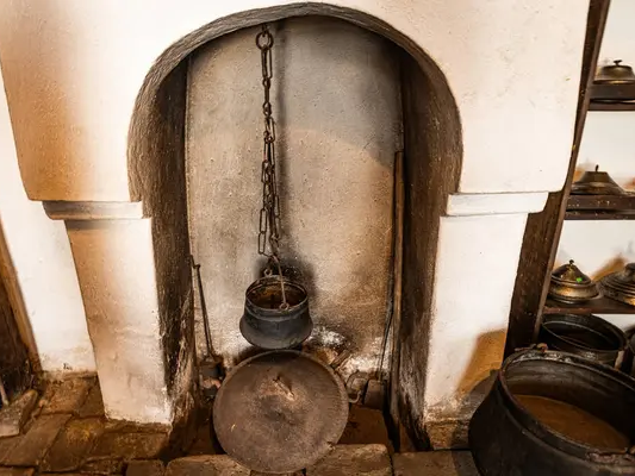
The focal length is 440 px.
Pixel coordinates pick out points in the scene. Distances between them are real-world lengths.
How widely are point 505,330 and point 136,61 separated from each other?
1676 millimetres

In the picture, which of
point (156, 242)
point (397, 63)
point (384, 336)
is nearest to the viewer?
point (156, 242)

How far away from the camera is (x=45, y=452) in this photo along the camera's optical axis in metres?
1.89

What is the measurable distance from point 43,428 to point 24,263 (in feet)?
2.61

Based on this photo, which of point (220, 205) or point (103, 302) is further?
point (220, 205)

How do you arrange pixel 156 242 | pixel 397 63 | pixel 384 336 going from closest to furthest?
pixel 156 242 < pixel 397 63 < pixel 384 336

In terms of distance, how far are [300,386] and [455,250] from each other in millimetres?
977

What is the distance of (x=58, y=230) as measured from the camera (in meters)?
2.08

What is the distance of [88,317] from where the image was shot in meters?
1.77

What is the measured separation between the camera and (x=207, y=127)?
212cm

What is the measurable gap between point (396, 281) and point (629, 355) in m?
1.31

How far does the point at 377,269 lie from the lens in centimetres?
236

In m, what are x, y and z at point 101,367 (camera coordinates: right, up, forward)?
(-0.93, -0.56, 1.87)

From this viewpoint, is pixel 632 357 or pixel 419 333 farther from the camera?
pixel 632 357

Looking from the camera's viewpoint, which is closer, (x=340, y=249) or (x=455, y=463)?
(x=455, y=463)

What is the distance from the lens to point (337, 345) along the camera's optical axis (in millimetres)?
2517

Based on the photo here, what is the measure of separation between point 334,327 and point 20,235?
1661mm

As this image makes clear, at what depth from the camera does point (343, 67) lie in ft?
6.67

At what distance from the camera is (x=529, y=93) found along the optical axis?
54.4 inches

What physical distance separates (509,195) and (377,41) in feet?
3.15

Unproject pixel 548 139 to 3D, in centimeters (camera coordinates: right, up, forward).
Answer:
(74, 32, 144)

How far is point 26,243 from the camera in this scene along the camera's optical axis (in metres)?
2.10

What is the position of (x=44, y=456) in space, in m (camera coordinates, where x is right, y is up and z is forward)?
(-1.18, -0.94, 1.87)
